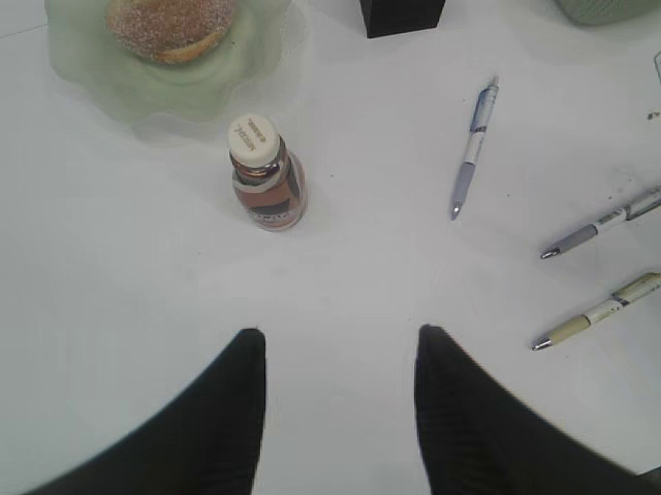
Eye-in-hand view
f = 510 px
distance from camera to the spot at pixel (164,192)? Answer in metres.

Close to 0.478 metres.

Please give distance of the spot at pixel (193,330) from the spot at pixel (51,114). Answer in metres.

Close to 0.251 metres.

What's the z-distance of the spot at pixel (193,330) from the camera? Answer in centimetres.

45.2 centimetres.

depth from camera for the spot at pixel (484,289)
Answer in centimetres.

It's roughly 46.1 centimetres from the lens.

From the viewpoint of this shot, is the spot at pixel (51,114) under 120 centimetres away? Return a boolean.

True

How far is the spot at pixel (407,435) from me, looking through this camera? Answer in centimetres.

About 43.6 centimetres from the camera.

